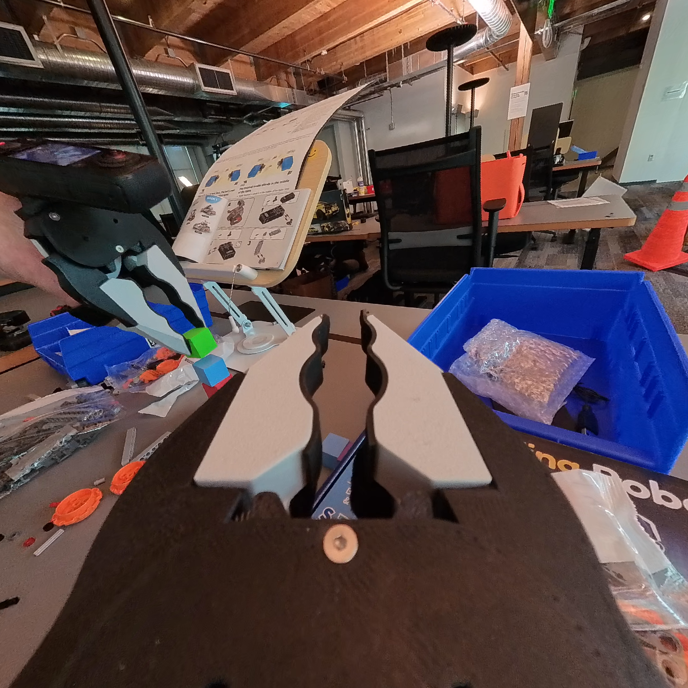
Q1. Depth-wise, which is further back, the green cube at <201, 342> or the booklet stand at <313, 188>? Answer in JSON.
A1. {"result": "booklet stand"}

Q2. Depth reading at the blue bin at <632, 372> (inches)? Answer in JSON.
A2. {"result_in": 11.7}

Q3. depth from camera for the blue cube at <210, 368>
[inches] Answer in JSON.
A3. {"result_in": 12.5}

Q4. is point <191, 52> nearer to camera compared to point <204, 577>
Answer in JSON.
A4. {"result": false}

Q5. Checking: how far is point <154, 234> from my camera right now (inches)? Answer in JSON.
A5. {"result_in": 10.7}

